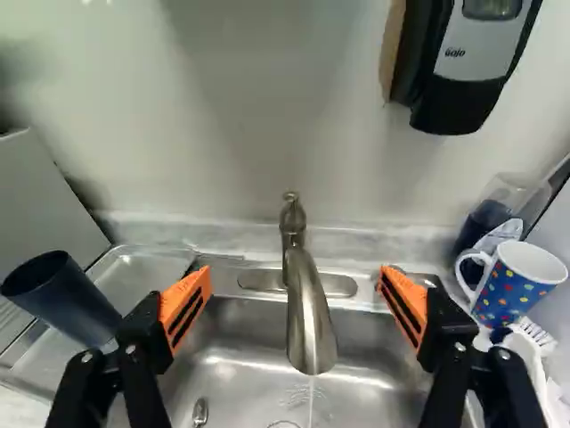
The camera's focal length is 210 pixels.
What distance is there between the spot at column 305, row 292 and the dark cup @ column 65, row 299? Answer: 14.2 inches
Find the depth of the sink @ column 250, row 349. Answer: 20.8 inches
Is the faucet @ column 309, row 322 less than 5.5 inches away from where the picture was taken? Return a boolean. Answer: false
The spot at column 414, row 342 is less than 2.5 inches from camera, true? Return a boolean. Answer: false
The dark cup @ column 65, row 299 vs the spot at column 369, row 235: is the first one nearer the camera? Return a boolean. Answer: true
